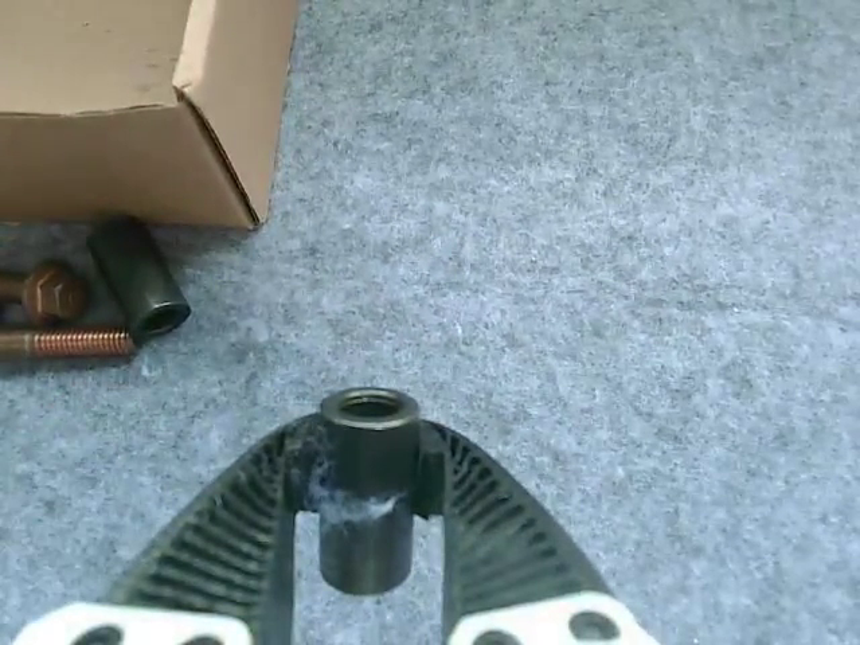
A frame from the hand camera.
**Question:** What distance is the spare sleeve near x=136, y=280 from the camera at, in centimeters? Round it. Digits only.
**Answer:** 18

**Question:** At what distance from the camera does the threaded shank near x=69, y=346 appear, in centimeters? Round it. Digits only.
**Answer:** 18

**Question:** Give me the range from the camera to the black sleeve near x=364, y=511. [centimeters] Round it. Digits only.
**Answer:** 11

